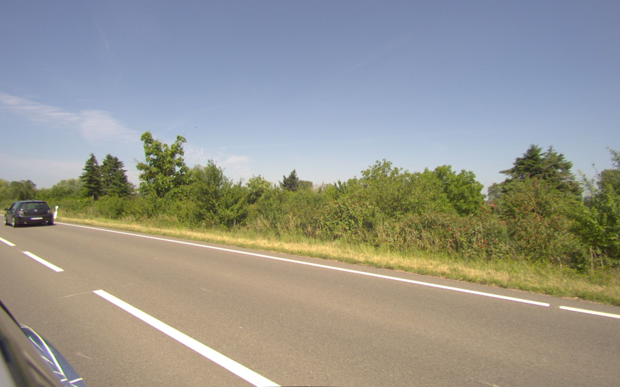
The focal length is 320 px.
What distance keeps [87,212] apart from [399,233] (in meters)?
27.7

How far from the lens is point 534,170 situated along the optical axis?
36.2m

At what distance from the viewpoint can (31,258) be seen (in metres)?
8.20

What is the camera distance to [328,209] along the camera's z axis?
1380 centimetres

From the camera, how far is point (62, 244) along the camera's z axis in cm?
1063

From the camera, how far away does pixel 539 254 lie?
7.97m

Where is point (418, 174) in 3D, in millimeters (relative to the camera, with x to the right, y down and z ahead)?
(13264, -2046, 37927)

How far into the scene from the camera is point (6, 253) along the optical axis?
30.0 ft

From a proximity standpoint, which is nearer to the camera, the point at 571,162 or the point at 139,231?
the point at 139,231

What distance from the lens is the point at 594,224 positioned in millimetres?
6716

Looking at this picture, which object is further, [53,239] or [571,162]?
[571,162]

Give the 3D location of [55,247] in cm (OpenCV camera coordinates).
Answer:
(-769, 166, 992)

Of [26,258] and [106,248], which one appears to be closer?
[26,258]

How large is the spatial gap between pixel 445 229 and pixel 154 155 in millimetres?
19035

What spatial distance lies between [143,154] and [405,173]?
2946cm

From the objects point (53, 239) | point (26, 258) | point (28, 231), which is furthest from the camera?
point (28, 231)

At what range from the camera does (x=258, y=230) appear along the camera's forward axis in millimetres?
12838

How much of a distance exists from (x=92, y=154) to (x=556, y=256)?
269 ft

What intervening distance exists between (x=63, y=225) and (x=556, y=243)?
23270 mm

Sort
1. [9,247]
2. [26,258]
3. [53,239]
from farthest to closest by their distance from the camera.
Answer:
1. [53,239]
2. [9,247]
3. [26,258]

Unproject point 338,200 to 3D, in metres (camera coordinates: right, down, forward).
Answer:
(1.18, 0.27, 11.32)

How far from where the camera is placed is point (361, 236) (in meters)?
10.4

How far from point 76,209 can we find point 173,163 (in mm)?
17934
